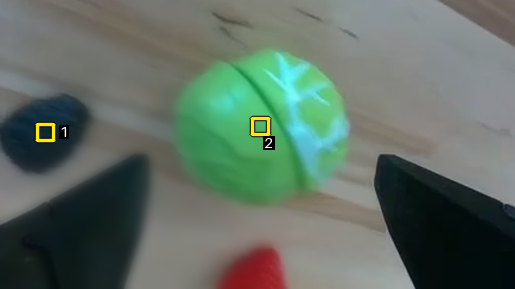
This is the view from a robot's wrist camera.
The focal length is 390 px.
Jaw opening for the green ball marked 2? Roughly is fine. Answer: 0.05 m.
